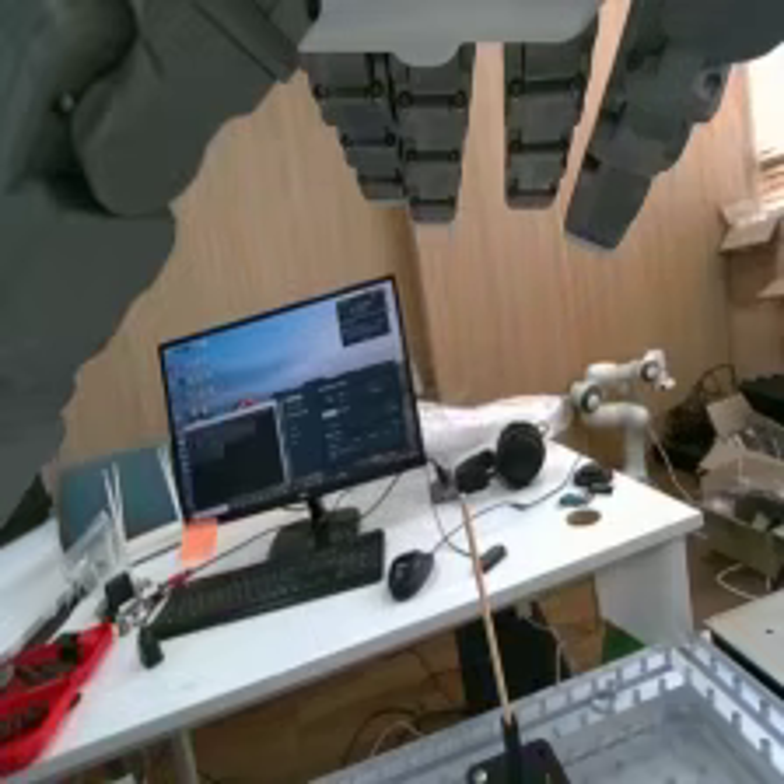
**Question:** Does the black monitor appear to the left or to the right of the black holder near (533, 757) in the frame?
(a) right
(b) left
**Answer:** b

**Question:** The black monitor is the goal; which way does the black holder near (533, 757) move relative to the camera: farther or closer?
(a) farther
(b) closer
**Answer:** a

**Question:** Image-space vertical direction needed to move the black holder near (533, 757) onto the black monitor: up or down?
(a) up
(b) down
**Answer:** a

